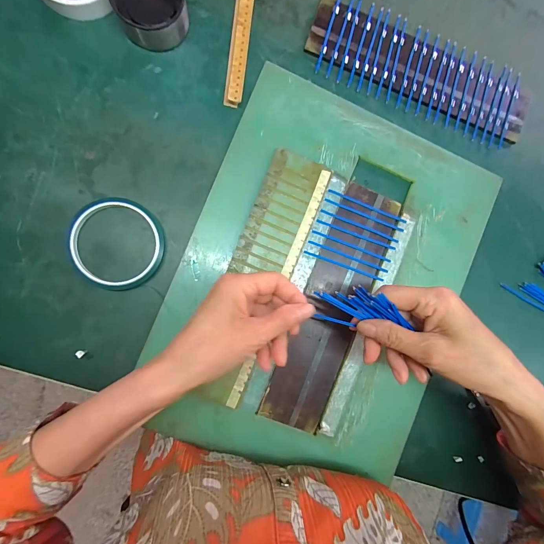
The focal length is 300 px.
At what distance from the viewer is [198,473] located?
23.2 cm

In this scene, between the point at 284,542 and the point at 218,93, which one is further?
the point at 218,93

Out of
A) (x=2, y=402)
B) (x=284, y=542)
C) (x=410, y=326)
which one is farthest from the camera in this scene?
(x=2, y=402)

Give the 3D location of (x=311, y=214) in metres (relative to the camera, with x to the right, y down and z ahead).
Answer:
(0.043, -0.060, 0.318)

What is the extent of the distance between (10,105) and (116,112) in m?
0.097

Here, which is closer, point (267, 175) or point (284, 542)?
point (284, 542)

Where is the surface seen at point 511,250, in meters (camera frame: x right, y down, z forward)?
(0.285, -0.025, 0.340)

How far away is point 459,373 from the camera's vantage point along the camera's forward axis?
0.678ft

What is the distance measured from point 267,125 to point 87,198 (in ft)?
0.647

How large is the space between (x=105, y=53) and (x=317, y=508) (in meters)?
0.464

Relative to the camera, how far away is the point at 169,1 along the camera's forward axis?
12.33 inches

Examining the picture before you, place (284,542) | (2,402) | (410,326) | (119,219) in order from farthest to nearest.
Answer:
(2,402), (119,219), (410,326), (284,542)

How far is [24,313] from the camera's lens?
30.1cm

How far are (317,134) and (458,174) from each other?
167mm

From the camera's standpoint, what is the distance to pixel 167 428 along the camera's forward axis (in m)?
0.294

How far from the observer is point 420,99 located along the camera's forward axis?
1.102 ft

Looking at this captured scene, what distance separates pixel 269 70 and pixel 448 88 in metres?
0.203

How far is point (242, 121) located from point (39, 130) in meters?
0.199

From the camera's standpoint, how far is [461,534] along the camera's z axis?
3.214ft

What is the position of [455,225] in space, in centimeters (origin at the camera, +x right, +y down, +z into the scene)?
(21.2, -5.3, 33.4)

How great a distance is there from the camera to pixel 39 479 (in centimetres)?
20.3

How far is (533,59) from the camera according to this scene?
1.136ft

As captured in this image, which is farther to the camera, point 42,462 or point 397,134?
point 397,134
